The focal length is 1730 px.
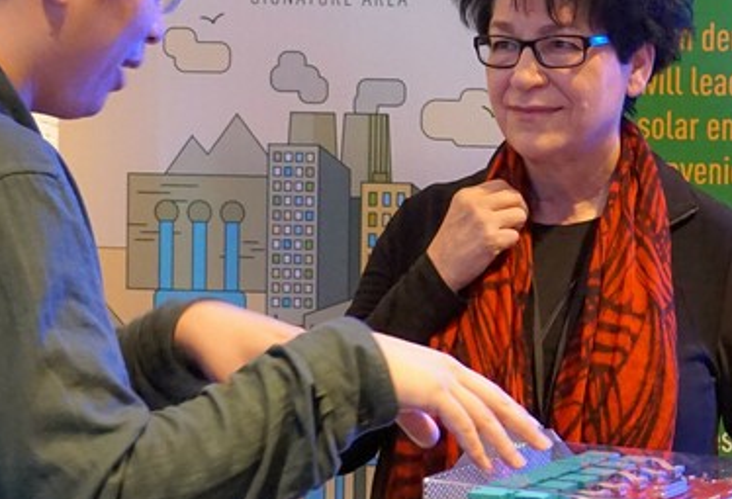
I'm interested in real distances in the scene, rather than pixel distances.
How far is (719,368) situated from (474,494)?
1.00 metres

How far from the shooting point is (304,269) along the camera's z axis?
3.28m

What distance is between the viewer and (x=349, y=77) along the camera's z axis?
326cm

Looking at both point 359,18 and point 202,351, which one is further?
point 359,18

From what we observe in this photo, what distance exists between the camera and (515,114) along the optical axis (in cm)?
262

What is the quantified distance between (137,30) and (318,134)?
5.59ft

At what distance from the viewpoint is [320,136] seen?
3262 mm

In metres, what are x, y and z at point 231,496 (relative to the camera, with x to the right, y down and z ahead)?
(-0.10, 0.19, 1.35)

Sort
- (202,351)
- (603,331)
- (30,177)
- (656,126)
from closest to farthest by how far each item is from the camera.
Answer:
(30,177), (202,351), (603,331), (656,126)

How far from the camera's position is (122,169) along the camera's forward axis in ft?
10.9

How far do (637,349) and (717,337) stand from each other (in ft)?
0.57

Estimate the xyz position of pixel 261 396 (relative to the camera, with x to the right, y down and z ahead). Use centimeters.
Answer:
(-8, 12, 136)

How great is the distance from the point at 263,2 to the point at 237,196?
0.37 metres

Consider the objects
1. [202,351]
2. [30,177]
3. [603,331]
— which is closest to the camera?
[30,177]

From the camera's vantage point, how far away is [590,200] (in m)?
2.74

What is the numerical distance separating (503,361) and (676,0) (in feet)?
2.08

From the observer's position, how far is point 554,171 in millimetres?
2715

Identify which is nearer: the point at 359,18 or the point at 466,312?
the point at 466,312

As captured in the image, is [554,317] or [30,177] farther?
[554,317]

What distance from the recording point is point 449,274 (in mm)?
2629

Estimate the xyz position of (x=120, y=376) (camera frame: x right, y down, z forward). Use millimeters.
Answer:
(-194, 100, 1362)

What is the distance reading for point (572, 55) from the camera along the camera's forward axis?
2586mm

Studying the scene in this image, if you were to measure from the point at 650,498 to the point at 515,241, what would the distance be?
910 millimetres
